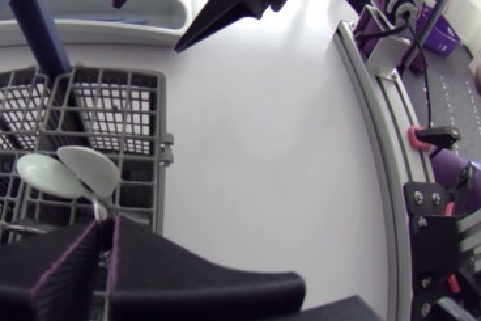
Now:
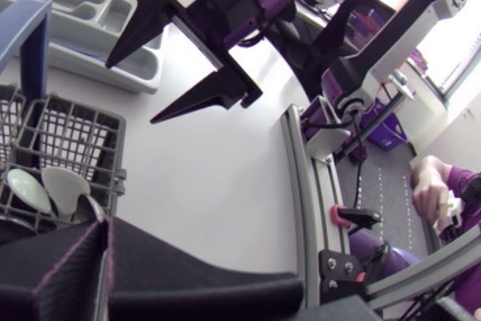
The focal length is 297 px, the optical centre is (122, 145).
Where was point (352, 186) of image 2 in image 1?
[420, 100]
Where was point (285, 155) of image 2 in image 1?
[348, 79]
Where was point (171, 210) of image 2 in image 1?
[235, 166]
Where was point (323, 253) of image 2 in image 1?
[408, 186]
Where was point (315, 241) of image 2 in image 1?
[397, 173]
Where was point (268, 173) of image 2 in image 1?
[334, 102]
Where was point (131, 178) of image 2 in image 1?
[184, 140]
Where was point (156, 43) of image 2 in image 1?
out of view
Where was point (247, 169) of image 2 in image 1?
[311, 102]
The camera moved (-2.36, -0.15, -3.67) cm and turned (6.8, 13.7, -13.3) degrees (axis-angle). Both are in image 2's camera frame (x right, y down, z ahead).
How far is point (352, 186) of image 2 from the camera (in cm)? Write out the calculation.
In image 1: (420, 100)
Lens distortion: too large to triangulate
Depth by eye: about 155.0 cm
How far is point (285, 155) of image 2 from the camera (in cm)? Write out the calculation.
In image 1: (348, 79)
Lens distortion: too large to triangulate
Depth by eye: about 44.0 cm
